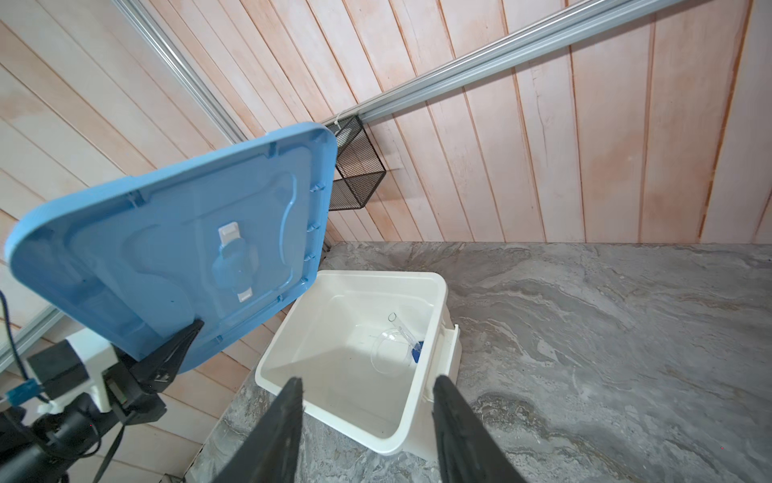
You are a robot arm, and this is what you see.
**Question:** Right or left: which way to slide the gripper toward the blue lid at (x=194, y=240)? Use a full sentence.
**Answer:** The lateral correction needed for the blue lid at (x=194, y=240) is to the left.

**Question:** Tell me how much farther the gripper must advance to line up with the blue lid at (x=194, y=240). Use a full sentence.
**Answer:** Counting only the direction the gripper points, the blue lid at (x=194, y=240) is ahead of the jaw tips by 0.162 meters.

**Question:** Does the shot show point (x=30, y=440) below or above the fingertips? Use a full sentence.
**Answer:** In the shot, point (x=30, y=440) is below the fingertips.

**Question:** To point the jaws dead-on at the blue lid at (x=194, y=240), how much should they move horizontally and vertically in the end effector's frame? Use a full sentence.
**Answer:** It's 0.157 meters to the left and 0.027 meters down in the gripper's frame.

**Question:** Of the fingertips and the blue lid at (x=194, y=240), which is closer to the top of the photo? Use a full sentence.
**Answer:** The blue lid at (x=194, y=240) is closer to the top edge than the fingertips.

